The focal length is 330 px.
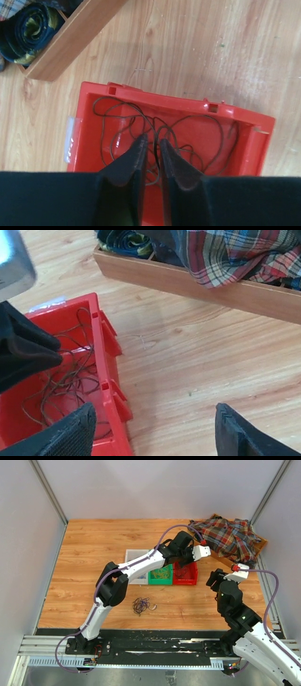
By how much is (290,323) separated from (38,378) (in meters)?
0.312

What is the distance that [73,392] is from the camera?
398 millimetres

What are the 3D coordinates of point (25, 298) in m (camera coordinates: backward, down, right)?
(-0.522, -0.067, -0.192)

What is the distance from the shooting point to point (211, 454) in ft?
1.052

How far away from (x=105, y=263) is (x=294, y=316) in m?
0.259

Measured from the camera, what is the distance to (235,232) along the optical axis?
0.318m

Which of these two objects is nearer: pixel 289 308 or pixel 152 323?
pixel 289 308

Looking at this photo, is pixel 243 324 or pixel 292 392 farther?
pixel 243 324

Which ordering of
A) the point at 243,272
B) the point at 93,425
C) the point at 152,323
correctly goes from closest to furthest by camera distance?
the point at 93,425, the point at 243,272, the point at 152,323

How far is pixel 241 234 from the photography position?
31.9 cm

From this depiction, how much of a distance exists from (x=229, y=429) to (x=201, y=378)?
0.264 meters

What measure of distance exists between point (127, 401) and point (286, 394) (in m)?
0.176

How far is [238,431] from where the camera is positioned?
0.334 ft

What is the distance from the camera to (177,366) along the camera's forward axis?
387 millimetres

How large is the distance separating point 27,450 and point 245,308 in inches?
13.78

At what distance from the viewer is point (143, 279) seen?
45.5cm

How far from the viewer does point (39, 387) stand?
16.11 inches

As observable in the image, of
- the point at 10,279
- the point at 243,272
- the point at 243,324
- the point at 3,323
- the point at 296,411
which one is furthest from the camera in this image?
the point at 243,324

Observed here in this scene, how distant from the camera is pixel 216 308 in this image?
1.371ft

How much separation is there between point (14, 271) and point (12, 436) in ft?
0.717

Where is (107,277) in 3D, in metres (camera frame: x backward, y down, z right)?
(-0.496, -0.095, -0.062)

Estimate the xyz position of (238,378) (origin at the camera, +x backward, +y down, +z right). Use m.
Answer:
(-0.358, 0.040, 0.099)

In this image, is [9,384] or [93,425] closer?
[93,425]
